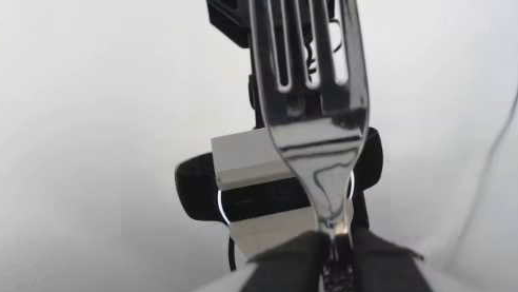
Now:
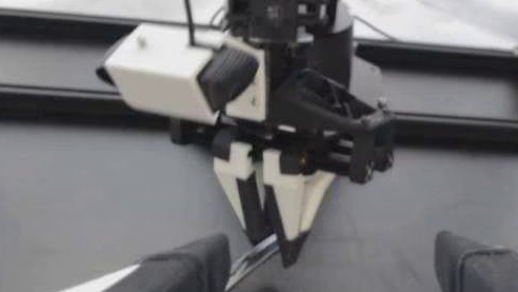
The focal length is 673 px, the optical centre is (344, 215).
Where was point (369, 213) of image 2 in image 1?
out of view
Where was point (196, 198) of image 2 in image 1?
out of view
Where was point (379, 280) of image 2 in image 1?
out of view
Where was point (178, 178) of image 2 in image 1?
out of view
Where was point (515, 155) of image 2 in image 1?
out of view
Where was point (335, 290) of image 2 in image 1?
out of view
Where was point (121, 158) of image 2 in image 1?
out of view
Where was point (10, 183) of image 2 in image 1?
out of view
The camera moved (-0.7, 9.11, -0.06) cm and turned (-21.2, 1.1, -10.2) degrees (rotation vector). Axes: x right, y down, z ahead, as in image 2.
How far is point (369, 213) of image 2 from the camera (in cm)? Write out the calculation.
Same point in image 1: out of view, so can't triangulate
Depth by eye ≈ 53.7 cm
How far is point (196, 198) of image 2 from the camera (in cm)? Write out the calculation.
Same point in image 1: out of view, so can't triangulate
Depth by eye ≈ 52.5 cm
